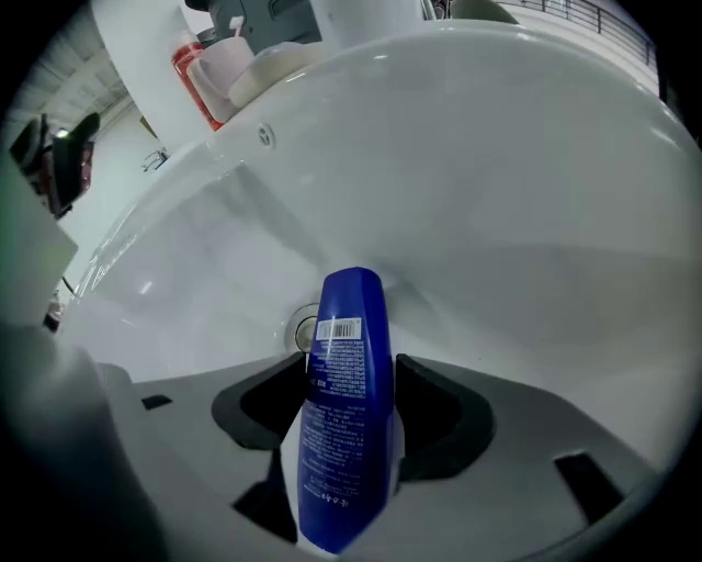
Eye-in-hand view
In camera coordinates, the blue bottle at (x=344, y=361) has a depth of 83 millimetres.
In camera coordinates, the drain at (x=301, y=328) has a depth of 164 millimetres.
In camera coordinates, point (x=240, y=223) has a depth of 198 millimetres.
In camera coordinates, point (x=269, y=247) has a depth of 193 millimetres.
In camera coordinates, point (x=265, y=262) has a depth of 188 millimetres.
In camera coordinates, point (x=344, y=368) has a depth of 82 millimetres.
